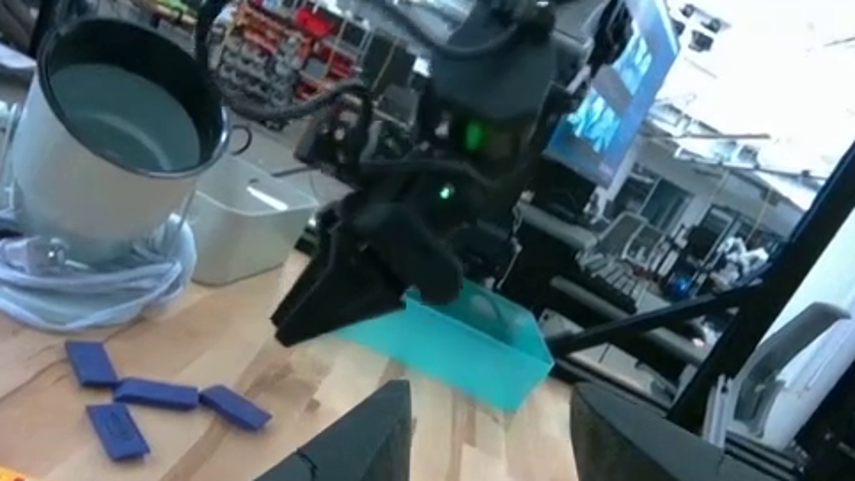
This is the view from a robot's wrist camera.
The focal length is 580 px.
**Specify the displacement of the fingertips to the small blue block @ <125, 446>, resolved along the gripper's left-right, up-down and forward-back axes.**
left 0.171 metres / down 0.112 metres / forward 0.151 metres

**The small blue-purple block @ <224, 402> on the left side of the tool? Return a boolean.**
true

**how far do I still have to push forward to be even with the small blue-purple block @ <224, 402>**
0.217 metres

